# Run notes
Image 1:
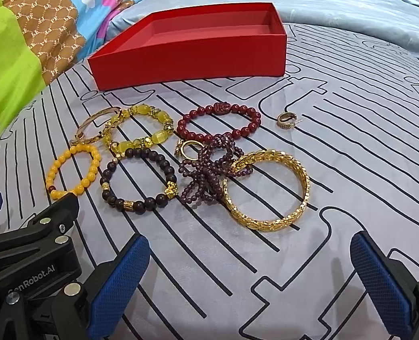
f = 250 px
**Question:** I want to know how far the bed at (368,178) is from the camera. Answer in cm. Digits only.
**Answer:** 15.0

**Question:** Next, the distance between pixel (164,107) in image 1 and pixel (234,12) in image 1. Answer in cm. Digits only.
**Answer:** 29.5

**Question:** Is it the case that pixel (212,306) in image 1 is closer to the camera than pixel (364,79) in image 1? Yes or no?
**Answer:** Yes.

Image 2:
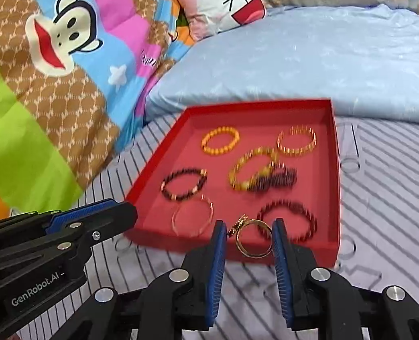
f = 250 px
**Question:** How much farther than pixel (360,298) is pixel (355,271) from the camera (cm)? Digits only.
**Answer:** 12.7

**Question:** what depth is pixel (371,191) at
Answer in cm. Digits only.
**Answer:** 24.4

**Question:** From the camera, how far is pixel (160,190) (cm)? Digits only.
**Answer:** 35.6

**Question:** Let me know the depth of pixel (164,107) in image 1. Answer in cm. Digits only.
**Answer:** 24.6

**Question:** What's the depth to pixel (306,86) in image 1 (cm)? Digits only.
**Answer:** 23.9

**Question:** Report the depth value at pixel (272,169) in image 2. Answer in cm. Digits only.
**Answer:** 31.4

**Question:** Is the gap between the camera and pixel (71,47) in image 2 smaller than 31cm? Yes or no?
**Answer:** No.

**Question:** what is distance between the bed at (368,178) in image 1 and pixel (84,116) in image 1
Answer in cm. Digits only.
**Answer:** 29.4

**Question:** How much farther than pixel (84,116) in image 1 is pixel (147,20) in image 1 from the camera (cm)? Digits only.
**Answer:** 14.4

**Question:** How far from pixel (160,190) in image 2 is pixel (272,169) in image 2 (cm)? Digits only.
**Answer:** 16.0

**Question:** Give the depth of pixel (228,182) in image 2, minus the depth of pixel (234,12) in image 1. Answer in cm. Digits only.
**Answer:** -7.1

